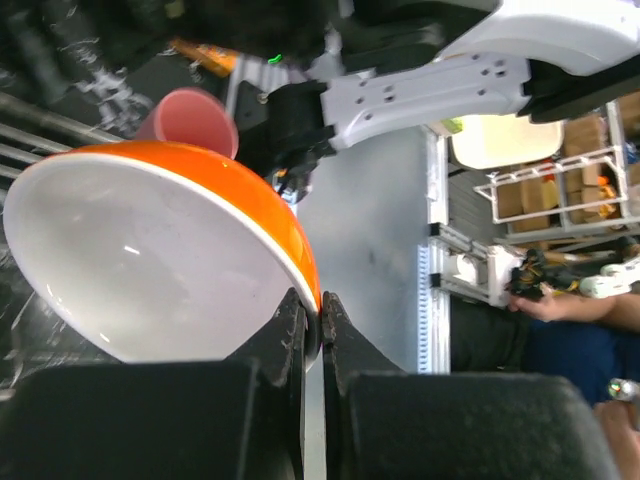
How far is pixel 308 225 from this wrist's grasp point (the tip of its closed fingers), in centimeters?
43.1

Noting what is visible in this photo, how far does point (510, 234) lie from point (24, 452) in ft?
12.016

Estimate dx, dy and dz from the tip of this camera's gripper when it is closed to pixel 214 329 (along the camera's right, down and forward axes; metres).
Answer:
(-0.046, 0.019, 0.027)

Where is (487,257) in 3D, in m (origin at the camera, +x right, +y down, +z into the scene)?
(0.422, 0.035, 0.987)

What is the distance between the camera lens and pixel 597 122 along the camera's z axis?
3.083 meters

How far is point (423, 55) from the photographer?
20.8 cm

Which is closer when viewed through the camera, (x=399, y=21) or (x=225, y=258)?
(x=225, y=258)

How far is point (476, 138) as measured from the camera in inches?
79.94

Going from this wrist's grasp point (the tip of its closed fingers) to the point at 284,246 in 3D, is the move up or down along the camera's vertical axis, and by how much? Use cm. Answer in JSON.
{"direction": "up", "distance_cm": 1.8}

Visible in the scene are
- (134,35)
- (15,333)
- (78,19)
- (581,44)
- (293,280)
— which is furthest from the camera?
(78,19)

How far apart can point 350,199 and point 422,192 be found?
24.8 cm

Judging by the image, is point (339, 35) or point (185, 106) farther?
point (185, 106)

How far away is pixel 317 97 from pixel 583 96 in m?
0.241

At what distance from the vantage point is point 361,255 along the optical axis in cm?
65.7

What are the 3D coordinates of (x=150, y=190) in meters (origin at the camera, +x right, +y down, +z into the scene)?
(-0.064, -0.020, 0.146)

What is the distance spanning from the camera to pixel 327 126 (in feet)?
1.309

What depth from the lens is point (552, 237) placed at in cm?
316.1

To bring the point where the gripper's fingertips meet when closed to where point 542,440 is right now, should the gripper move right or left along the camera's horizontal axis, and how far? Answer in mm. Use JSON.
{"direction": "right", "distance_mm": 19}

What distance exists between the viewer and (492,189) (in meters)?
3.305

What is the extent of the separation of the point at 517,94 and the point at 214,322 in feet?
1.094

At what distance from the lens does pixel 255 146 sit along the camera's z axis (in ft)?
1.517

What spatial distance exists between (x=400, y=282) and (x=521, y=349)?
0.482 metres

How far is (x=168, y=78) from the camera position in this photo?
44.8cm

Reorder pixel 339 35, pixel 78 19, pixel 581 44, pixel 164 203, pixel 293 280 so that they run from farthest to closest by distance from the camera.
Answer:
pixel 78 19 > pixel 581 44 > pixel 339 35 > pixel 164 203 > pixel 293 280

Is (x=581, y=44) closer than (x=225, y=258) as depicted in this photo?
No

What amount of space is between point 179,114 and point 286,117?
0.353ft

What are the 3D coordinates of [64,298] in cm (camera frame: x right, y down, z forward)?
(-10.3, 2.2, 15.5)
